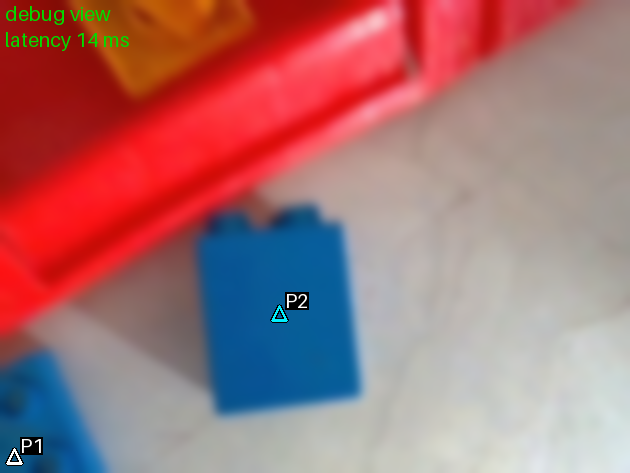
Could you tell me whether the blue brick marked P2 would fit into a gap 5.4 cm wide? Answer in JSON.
{"answer": true}
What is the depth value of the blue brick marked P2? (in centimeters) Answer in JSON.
{"answer_cm": 14.4}
